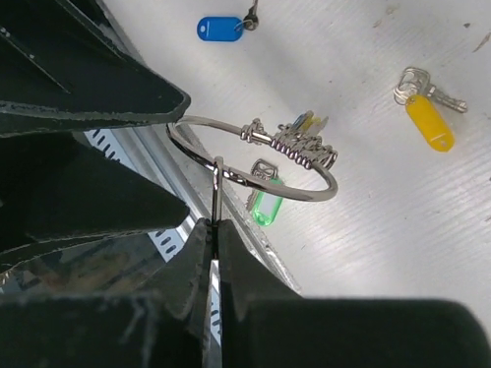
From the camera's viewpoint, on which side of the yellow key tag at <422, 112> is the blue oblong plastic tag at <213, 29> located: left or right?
Left.
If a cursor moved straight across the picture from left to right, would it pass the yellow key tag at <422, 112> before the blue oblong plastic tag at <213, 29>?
No.
